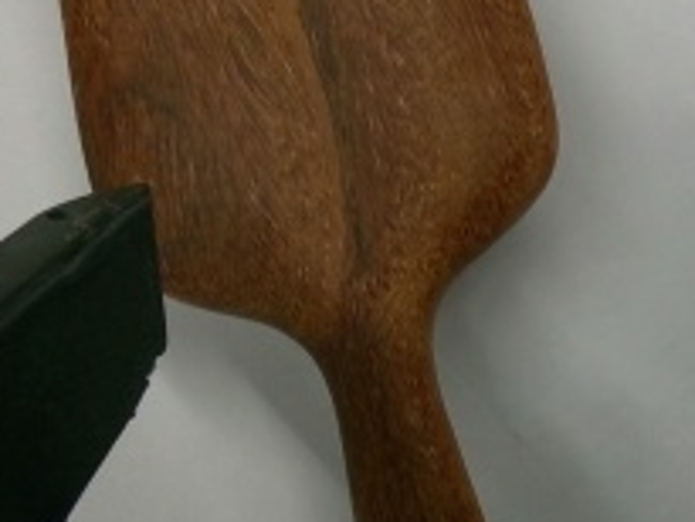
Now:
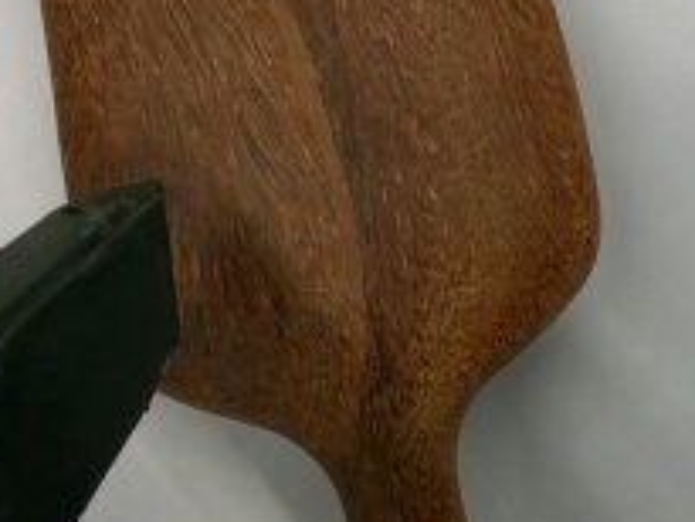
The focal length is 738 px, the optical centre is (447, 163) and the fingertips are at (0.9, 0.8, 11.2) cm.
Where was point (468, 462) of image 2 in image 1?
[443, 348]
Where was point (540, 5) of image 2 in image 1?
out of view
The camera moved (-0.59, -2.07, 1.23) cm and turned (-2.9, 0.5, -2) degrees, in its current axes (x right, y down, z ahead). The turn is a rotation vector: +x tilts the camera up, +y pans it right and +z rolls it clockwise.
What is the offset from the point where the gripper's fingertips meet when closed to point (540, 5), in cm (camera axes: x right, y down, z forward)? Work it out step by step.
Same point in image 1: out of view, so can't triangulate
Depth by eye: about 11.8 cm
Right of the camera = (x - centre x) * depth / focal length = (540 - 447) * 11.8 / 738 = 1.5 cm
Down from the camera = (y - centre y) * depth / focal length = (5 - 163) * 11.8 / 738 = -2.5 cm
Offset = (right, down, depth) - fingertips = (1.5, -2.5, 11.8) - (0.9, 0.8, 11.2) = (0.6, -3.3, 0.6) cm
Is that point where the fingertips would close? no
